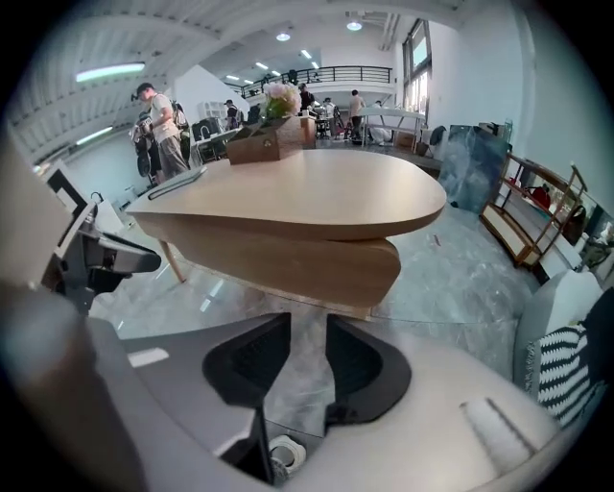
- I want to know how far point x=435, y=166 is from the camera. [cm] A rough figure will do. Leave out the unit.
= 149
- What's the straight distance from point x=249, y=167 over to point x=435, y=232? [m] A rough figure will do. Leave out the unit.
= 1.08
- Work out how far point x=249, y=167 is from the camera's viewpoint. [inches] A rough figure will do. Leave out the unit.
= 12
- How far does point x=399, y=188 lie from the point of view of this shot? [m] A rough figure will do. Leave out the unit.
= 0.16
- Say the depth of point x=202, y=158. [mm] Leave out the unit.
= 2681
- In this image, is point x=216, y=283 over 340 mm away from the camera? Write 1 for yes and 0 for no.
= 1
